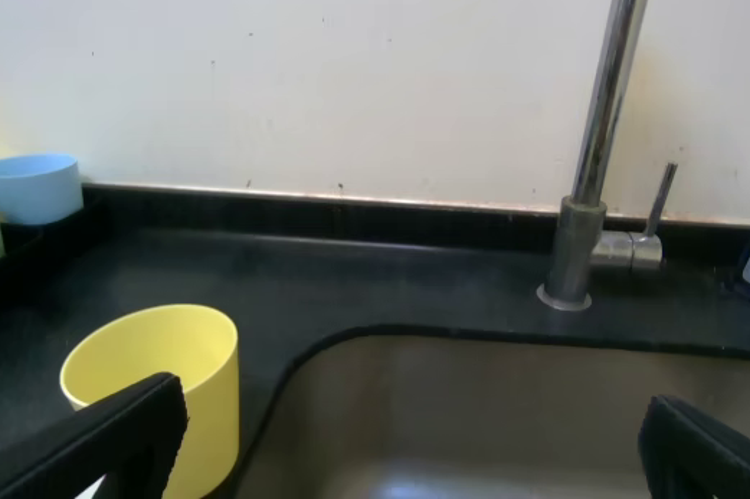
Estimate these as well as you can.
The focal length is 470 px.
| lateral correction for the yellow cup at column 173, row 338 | left |
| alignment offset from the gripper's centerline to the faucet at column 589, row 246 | 14.3 centimetres to the right, 11.2 centimetres down |
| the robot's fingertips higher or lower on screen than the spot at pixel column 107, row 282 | lower |
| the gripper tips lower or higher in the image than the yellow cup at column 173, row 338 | lower |
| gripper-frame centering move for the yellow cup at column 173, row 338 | 13.7 centimetres to the left, 9.5 centimetres down |
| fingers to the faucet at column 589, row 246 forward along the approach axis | 27.9 centimetres |
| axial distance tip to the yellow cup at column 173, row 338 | 13.5 centimetres |
